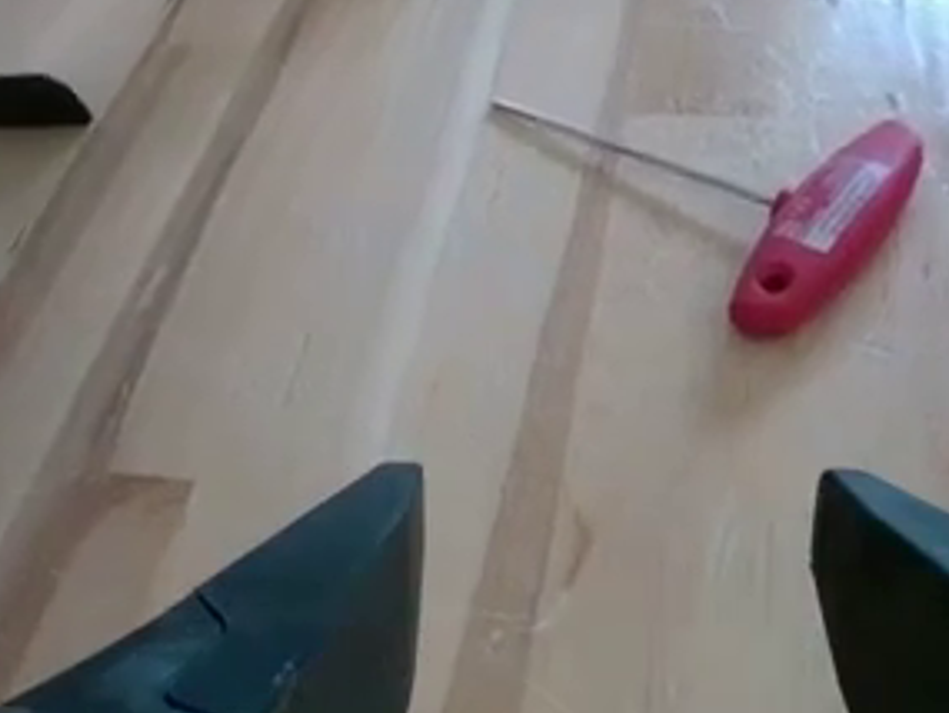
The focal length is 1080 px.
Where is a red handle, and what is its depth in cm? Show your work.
Location: (834, 218)
Endpoints: (789, 194), (862, 267)
Size in the image = √((862 - 789)² + (267 - 194)²) = 103 px
Real size ≈ 2.6 cm
Distance = focal length × real size / size in the image = 1080 × 2.6 / 103 = 27.3 cm
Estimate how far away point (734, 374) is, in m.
0.260
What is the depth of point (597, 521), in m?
0.240
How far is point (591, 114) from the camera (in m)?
0.330
